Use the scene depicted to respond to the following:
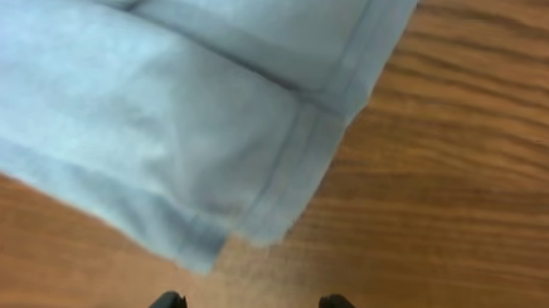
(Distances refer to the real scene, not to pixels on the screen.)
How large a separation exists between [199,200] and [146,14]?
74 mm

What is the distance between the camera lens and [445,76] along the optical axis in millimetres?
148

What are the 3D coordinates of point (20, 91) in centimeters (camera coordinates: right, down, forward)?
(-10.2, -2.5, 15.9)

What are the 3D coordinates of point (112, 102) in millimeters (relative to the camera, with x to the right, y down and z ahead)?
(-64, -20, 158)

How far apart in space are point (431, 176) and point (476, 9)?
60 millimetres

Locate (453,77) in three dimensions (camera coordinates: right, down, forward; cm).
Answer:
(6.3, -2.7, 14.8)

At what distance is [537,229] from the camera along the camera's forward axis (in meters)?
0.163

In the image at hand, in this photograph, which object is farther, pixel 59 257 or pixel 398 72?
pixel 59 257

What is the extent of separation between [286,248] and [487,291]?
8.5cm

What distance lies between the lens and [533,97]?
5.85 inches

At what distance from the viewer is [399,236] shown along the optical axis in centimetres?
16.8

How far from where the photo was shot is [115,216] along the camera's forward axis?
0.566 feet

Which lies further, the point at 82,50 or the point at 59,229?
the point at 59,229

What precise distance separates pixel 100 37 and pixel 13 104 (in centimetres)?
4.9

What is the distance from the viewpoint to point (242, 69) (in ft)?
0.496

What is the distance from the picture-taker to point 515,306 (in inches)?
6.85

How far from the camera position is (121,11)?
5.81 inches

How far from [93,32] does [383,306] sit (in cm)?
16.3

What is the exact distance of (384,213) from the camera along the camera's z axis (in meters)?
0.165

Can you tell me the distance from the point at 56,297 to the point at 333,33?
0.567 ft
